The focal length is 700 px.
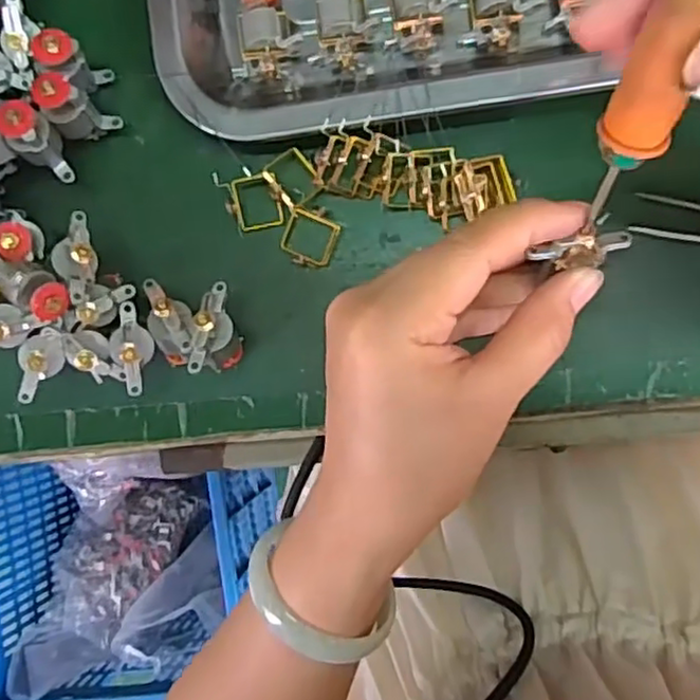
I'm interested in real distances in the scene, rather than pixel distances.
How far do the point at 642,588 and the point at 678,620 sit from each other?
0.023m

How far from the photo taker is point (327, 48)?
10.34 inches

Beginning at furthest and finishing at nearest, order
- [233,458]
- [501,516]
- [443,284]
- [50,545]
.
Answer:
[50,545], [501,516], [233,458], [443,284]

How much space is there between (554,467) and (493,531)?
70mm

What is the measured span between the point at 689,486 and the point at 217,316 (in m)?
0.315

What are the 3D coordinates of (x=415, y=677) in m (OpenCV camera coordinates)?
(0.037, 0.184, 0.392)

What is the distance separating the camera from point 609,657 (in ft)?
1.064

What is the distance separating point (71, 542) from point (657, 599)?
0.861 m

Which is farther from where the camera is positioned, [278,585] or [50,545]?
[50,545]

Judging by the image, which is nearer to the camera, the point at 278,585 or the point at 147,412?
the point at 278,585

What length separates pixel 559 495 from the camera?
0.441 m

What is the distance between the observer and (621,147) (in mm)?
186

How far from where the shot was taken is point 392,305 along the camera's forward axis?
205mm

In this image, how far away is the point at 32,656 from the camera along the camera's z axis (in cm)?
91.7

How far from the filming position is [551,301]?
220 millimetres

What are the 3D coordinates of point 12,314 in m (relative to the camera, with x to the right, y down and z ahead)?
(-0.123, -0.013, 0.255)

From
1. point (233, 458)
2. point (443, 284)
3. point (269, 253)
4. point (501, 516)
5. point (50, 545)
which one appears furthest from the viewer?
point (50, 545)

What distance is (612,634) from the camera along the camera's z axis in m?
0.341

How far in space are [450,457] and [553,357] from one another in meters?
0.045

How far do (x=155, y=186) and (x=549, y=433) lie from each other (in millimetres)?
197

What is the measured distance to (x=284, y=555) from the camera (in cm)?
25.4

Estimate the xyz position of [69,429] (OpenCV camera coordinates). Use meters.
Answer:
(-0.117, 0.033, 0.291)
